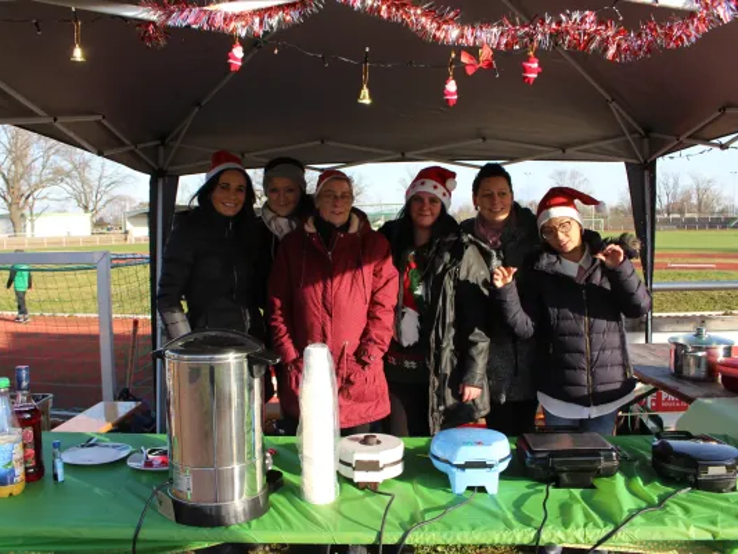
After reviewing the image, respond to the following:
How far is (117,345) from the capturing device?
7.06 meters

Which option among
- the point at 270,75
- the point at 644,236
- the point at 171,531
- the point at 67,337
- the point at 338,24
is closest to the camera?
the point at 171,531

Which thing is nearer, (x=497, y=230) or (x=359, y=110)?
(x=497, y=230)

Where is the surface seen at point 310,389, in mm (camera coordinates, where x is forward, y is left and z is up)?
(1266, 126, -245)

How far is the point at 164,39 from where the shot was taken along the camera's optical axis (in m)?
1.91

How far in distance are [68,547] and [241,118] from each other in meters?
2.89

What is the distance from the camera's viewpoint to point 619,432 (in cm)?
352

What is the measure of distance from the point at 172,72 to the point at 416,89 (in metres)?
1.27

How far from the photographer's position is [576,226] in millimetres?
2045

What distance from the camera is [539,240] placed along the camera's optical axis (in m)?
2.39

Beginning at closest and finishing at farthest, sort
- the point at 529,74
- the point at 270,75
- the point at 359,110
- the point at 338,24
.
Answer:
1. the point at 529,74
2. the point at 338,24
3. the point at 270,75
4. the point at 359,110

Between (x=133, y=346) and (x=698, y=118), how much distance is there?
408cm

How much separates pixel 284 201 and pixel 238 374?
4.46 feet

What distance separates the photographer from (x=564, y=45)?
6.10 feet

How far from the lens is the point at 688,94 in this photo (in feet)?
10.1

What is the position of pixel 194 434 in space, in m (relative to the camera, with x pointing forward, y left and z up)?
(1.22, 0.36, -0.33)

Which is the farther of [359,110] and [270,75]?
[359,110]

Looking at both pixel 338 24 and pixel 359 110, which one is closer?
pixel 338 24

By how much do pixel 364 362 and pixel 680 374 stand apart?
4.68ft

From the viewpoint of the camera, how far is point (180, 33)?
2.46 metres

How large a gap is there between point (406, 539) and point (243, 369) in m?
0.49

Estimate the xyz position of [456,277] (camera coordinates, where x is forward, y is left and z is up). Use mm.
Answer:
(2097, -312, -3)

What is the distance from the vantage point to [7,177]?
34.7 metres
